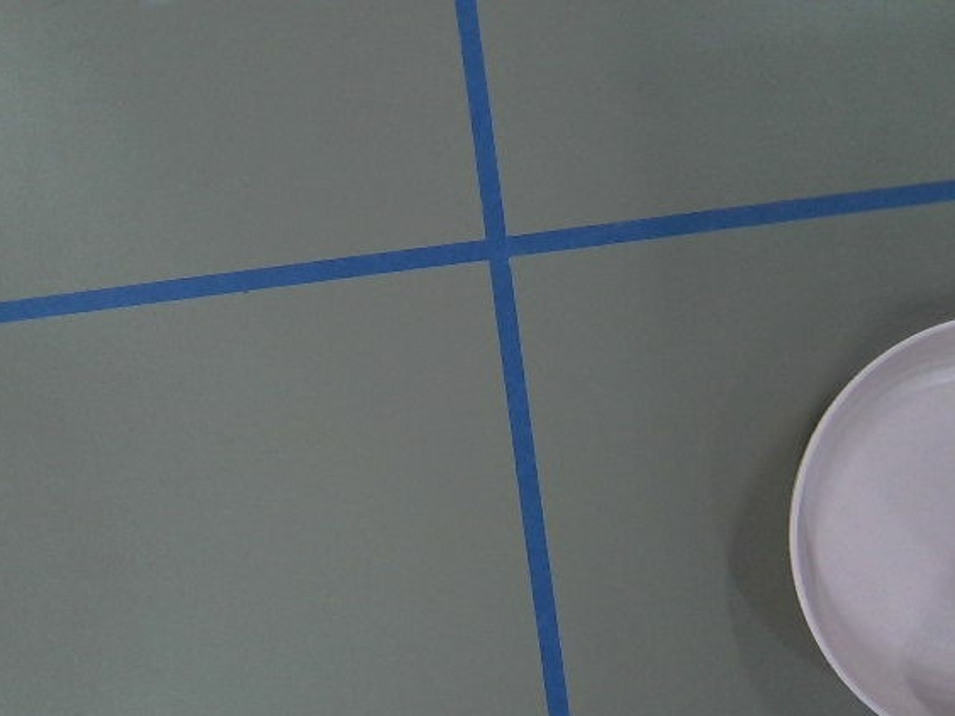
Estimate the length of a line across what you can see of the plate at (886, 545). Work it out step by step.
Real span ≈ 16.1 cm
Edge pixels: (879, 357), (879, 715)
Span in pixels = 715 − 357 = 358 px
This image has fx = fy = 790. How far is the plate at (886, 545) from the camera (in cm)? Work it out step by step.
Distance = focal length × real span / span in pixels = 790 × 16.1 / 358 = 35.5 cm
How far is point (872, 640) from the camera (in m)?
0.371
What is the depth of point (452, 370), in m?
0.384
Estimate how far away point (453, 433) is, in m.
0.384
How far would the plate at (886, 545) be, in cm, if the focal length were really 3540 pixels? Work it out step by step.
Distance = focal length × real span / span in pixels = 3540 × 16.1 / 358 = 159.2 cm
